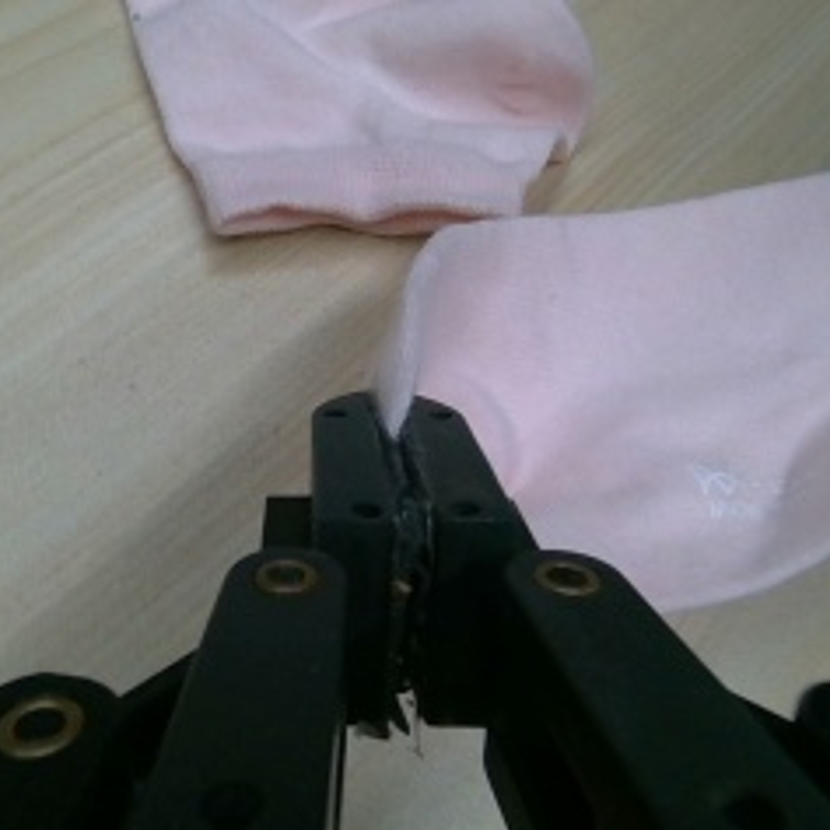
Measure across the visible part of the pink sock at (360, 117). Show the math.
Actual span ~ 10.0 cm
Endpoints: (162, 117), (583, 117)
Span in the image = 583 - 162 = 421 px
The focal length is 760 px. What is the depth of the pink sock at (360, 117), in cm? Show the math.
Depth = focal length * actual span / span in the image = 760 * 10.0 / 421 = 18.1 cm
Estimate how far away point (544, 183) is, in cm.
17.8
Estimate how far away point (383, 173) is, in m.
0.163
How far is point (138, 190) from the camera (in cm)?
15.7
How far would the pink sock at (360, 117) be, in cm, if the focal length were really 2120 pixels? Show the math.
Depth = focal length * actual span / span in the image = 2120 * 10.0 / 421 = 50.4 cm
